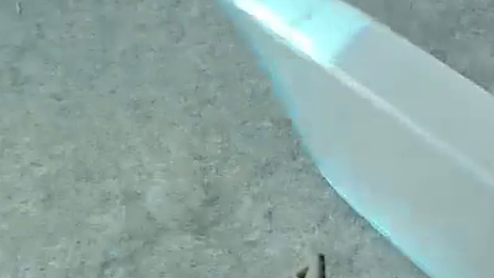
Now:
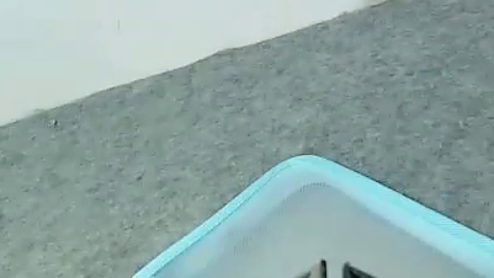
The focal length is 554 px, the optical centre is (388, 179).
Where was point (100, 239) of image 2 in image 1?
[64, 154]
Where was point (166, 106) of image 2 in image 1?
[148, 13]
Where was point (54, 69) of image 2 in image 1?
out of view
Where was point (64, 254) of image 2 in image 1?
[23, 164]
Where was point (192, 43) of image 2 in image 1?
out of view
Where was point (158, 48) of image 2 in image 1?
out of view
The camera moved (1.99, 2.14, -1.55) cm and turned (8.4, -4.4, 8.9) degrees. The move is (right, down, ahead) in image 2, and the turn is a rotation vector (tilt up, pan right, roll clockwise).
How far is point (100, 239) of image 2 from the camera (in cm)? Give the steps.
In image 1: (64, 154)
Lens distortion: small
Corrected for the turn = (64, 154) rotated by (-8.4, 4.4, -8.9) degrees = (122, 280)
Disparity in y = 280 - 239 = 41 px
Pixels from centre = 280 - 179 = 101 px
Depth = (focal length · move down - pixels from centre · move ahead) / disparity = (554 · 2.14 - 101 · (-1.55)) / 41 = (1185.56 - (-156.55)) / 41 = 1342.11 / 41 = 32.7 cm
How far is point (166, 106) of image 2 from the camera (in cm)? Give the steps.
In image 1: (148, 13)
Lens distortion: small
Corrected for the turn = (148, 13) rotated by (-8.4, 4.4, -8.9) degrees = (187, 135)
Disparity in y = 135 - 106 = 29 px
Pixels from centre = 135 - 179 = -44 px
Depth = (focal length · move down - pixels from centre · move ahead) / disparity = (554 · 2.14 - (-44) · (-1.55)) / 29 = (1185.56 - 68.2) / 29 = 1117.36 / 29 = 38.5 cm
